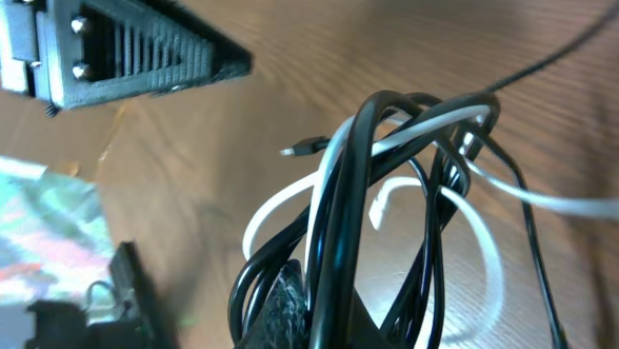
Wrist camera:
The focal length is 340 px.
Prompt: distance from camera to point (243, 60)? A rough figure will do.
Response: 21 centimeters

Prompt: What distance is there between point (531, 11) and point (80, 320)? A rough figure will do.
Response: 58 centimeters

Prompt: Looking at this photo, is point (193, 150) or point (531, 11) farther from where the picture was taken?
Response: point (193, 150)

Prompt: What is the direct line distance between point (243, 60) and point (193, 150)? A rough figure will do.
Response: 39 centimeters

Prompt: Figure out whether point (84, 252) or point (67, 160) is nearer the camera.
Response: point (67, 160)

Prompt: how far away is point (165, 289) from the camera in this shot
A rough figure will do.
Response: 52 centimeters

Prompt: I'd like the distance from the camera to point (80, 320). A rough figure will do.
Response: 42 centimeters

